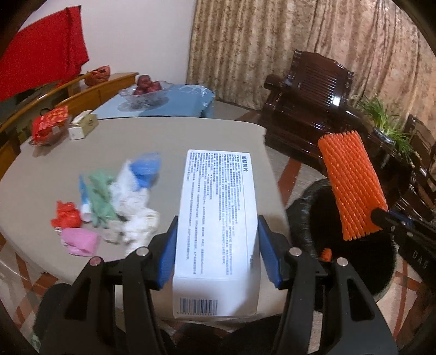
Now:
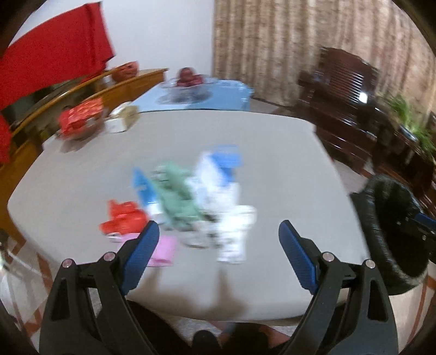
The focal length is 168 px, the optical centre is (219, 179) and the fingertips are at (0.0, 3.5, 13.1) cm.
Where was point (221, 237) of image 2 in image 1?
[127, 235]
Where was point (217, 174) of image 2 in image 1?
[132, 180]
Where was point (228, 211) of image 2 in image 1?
[136, 213]
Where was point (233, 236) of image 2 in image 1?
[136, 235]
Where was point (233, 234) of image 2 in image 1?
[135, 234]
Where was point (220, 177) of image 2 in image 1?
[134, 183]
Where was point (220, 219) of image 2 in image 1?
[129, 220]
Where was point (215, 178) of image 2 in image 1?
[129, 184]
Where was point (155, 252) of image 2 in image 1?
[80, 243]
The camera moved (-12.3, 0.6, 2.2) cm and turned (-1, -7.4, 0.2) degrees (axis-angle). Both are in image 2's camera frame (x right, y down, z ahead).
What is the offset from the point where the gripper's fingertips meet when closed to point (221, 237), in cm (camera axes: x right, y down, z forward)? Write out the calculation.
Same point in image 1: (127, 235)
Lens distortion: too large to triangulate
Estimated depth ≈ 22.9 cm
Right of the camera ≈ 0.3 cm
Down from the camera ≈ 8.3 cm
Offset = (right, down, depth) - fingertips = (0.3, 8.3, 22.9) - (0.0, 3.5, 13.1) = (0.3, 4.8, 9.8) cm
Between the fingers? no
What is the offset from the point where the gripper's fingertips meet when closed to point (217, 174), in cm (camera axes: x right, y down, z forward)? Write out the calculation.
Same point in image 1: (132, 180)
Lens distortion: too large to triangulate
Estimated depth ≈ 28.1 cm
Right of the camera = (x - centre x) × depth / focal length = (217 - 219) × 28.1 / 168 = -0.3 cm
Down from the camera = (y - centre y) × depth / focal length = (174 - 179) × 28.1 / 168 = -0.8 cm
Offset = (right, down, depth) - fingertips = (-0.3, -0.8, 28.1) - (0.0, 3.5, 13.1) = (-0.3, -4.3, 15.0) cm
Between the fingers? no
